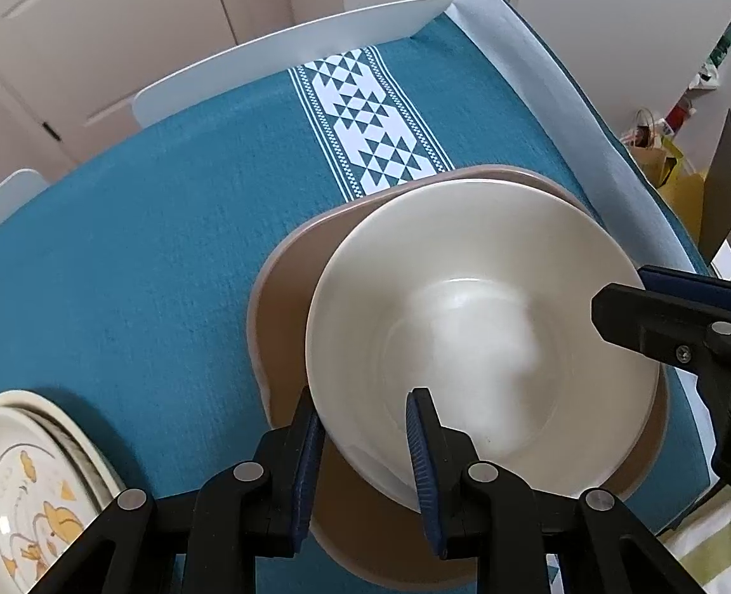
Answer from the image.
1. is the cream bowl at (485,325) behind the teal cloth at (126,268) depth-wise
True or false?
False
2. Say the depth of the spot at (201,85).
Approximately 25.5 centimetres
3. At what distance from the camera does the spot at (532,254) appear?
Approximately 14.4 centimetres
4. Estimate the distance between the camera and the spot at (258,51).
Approximately 24.8 centimetres
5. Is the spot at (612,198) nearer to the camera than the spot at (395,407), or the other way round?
The spot at (395,407)
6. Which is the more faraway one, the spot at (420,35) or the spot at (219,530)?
The spot at (420,35)
